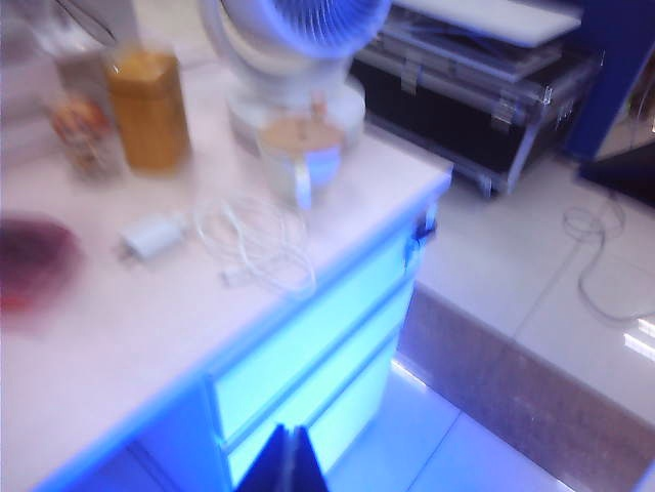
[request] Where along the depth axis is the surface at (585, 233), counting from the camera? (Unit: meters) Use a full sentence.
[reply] In this image, the depth of the surface at (585, 233) is roughly 1.811 meters.
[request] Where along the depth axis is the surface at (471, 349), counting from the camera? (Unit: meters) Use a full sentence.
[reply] In this image, the depth of the surface at (471, 349) is roughly 1.351 meters.
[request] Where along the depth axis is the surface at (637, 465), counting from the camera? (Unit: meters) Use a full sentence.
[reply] In this image, the depth of the surface at (637, 465) is roughly 1.125 meters.
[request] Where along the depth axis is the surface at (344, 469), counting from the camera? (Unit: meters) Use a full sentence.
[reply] In this image, the depth of the surface at (344, 469) is roughly 1.071 meters.
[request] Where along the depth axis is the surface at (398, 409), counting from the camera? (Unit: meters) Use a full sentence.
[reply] In this image, the depth of the surface at (398, 409) is roughly 1.189 meters.
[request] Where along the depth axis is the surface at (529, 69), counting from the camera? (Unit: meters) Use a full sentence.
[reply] In this image, the depth of the surface at (529, 69) is roughly 1.647 meters.
